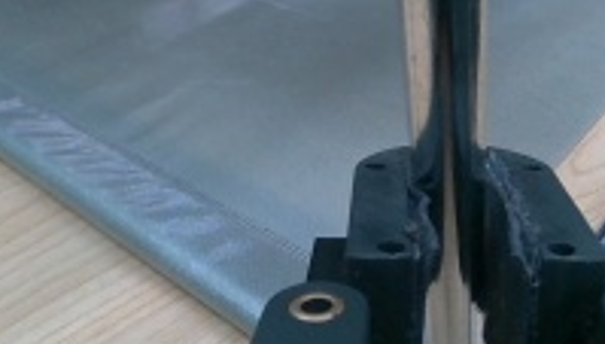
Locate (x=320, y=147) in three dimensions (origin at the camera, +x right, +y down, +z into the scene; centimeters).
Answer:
(0.7, -0.9, 23.4)

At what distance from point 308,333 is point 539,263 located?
2.7 centimetres

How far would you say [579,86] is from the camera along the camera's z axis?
238mm

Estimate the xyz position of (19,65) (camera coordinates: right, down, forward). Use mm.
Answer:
(-124, -47, 308)

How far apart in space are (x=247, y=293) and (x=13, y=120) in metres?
0.133

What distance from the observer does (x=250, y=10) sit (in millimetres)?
331

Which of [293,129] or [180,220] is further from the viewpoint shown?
[293,129]

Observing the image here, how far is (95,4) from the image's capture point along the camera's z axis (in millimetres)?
362

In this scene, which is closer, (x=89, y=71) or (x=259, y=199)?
(x=259, y=199)

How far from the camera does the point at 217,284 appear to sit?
0.188 metres

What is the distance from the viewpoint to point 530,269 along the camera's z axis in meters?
0.074

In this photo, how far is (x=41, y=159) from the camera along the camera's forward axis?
9.83 inches

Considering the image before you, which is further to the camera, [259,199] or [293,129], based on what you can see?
[293,129]

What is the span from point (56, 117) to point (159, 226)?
0.085 m

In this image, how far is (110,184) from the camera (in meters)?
0.236

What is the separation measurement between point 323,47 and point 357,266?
0.734 feet

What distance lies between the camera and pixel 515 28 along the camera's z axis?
279 mm

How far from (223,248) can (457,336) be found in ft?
0.367

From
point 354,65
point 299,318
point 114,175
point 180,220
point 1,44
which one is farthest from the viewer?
point 1,44

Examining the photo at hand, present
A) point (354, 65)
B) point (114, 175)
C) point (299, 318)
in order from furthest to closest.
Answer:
point (354, 65), point (114, 175), point (299, 318)

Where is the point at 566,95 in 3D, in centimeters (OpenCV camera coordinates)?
(9.8, -2.8, 23.5)

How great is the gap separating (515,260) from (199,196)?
157 mm

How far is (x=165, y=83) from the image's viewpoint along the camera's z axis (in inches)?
11.26
